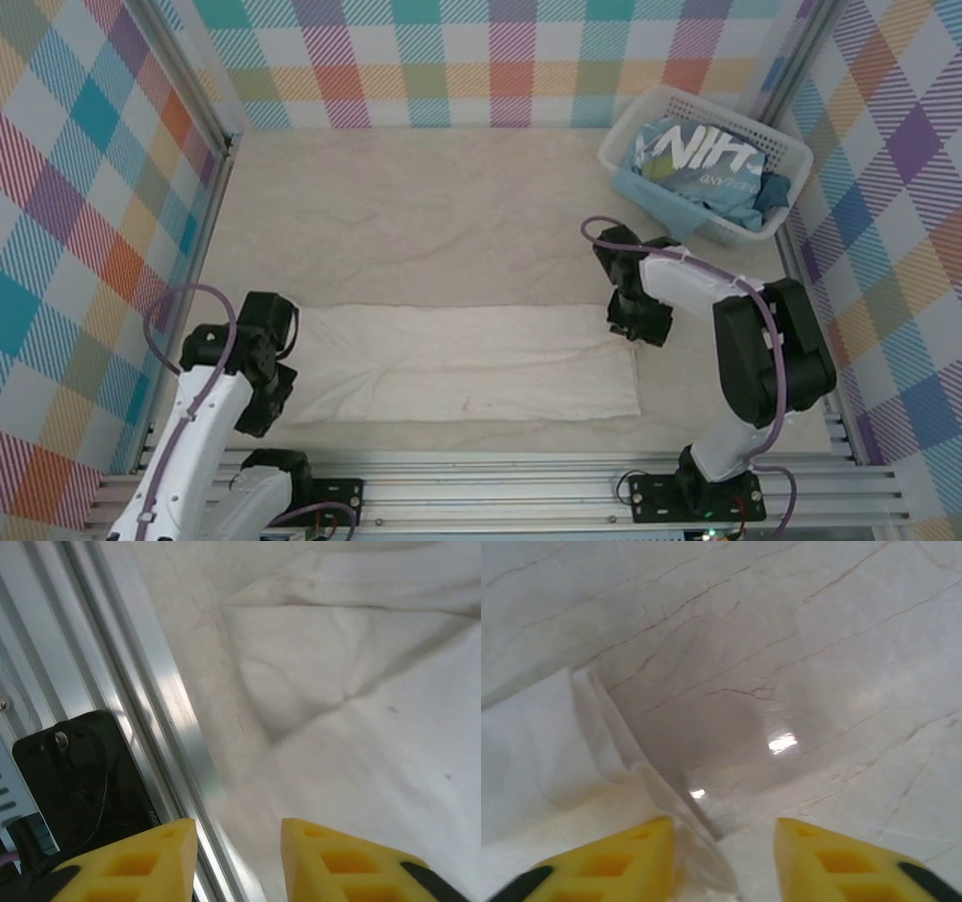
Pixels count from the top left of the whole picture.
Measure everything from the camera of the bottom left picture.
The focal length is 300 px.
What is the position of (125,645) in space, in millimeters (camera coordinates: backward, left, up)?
(-183, 69, 48)

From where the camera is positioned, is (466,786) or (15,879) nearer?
(15,879)

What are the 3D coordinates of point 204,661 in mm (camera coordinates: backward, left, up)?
(-180, 19, 38)

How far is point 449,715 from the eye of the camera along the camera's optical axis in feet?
0.576

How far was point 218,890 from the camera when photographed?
20.7 cm

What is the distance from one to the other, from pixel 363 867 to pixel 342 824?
0.133 m

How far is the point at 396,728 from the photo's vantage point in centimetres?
17.9

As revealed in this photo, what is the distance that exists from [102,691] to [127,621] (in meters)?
0.047

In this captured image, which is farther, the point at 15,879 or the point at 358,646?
the point at 358,646

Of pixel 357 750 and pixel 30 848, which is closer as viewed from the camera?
pixel 357 750

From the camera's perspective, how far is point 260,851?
0.199 metres

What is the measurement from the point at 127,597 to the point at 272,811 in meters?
0.162

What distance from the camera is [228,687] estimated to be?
18.2 cm

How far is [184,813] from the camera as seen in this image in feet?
0.649

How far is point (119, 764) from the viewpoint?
0.626ft

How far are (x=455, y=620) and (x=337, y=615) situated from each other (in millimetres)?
66

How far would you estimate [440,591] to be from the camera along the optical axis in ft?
0.541
